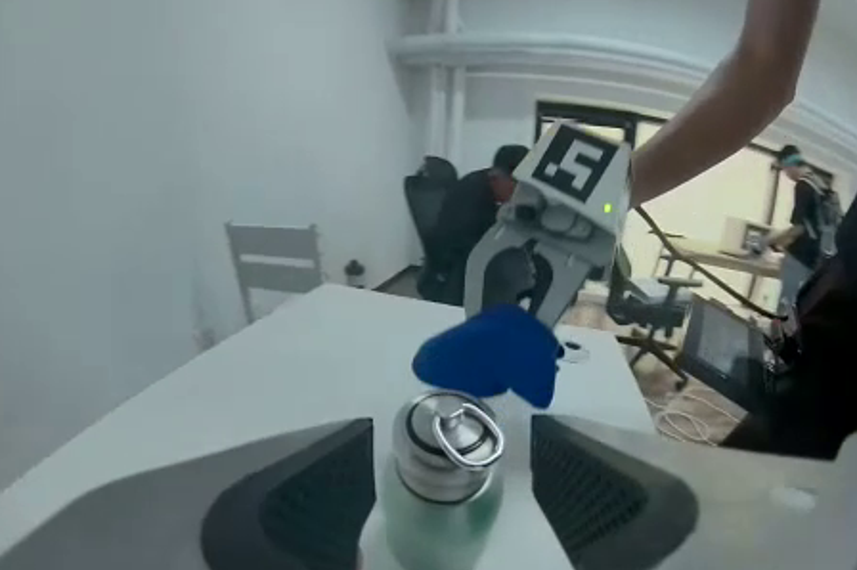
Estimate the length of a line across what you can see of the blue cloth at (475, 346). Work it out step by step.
Physical size ~ 8.7 cm
Edges: (429, 338), (555, 361)
Size in pixels = sqrt((555 - 429)**2 + (361 - 338)**2) = 128 px
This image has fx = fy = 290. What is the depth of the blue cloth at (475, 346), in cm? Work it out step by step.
Distance = focal length * physical size / size in pixels = 290 * 8.7 / 128 = 19.7 cm
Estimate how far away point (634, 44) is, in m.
1.419
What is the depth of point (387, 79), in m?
1.770
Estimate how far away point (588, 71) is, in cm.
182.2
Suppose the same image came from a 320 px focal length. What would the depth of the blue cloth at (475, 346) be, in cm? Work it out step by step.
Distance = focal length * physical size / size in pixels = 320 * 8.7 / 128 = 21.8 cm
